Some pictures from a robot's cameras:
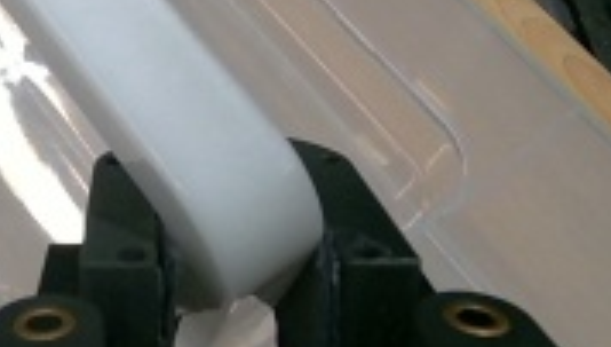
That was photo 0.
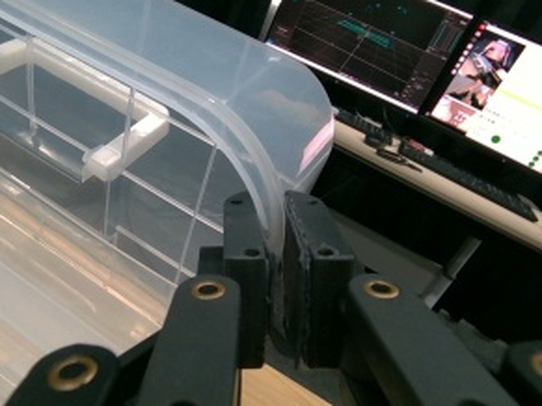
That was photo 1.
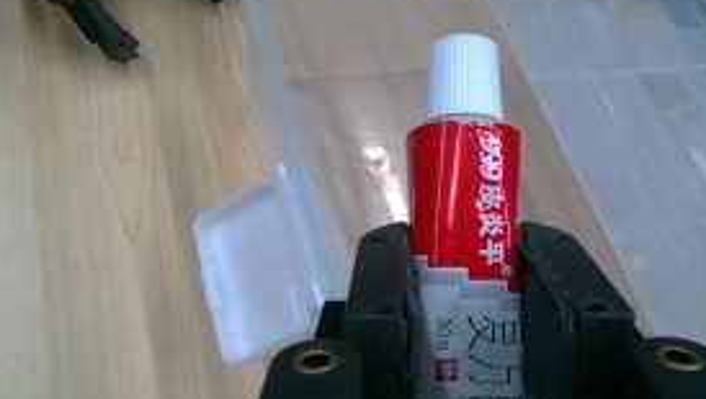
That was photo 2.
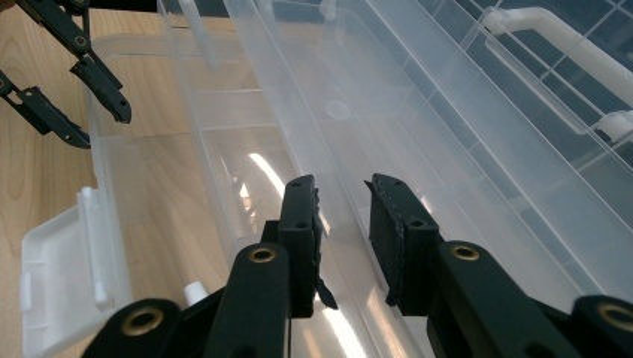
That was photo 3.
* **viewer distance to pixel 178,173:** 11.9 in
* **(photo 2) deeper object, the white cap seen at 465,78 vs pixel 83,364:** Pixel 83,364
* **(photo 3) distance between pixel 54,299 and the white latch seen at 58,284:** 0.3 in
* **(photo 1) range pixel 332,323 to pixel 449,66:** 57.9 in
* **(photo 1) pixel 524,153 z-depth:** 54.2 in
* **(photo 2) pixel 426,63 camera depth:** 16.1 in
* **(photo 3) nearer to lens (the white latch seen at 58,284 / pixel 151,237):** The white latch seen at 58,284
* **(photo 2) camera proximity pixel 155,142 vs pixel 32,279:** Pixel 32,279
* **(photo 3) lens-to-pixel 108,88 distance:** 7.7 in
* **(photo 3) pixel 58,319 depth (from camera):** 6.4 in
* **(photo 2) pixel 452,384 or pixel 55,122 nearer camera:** Pixel 452,384
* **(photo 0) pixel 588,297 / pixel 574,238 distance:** 1.0 in
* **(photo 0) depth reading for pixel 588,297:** 13.8 in
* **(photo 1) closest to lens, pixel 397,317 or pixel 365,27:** Pixel 397,317
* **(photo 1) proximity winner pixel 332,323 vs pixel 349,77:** Pixel 332,323
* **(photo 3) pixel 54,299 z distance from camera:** 6.6 in
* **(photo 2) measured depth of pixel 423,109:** 15.2 in
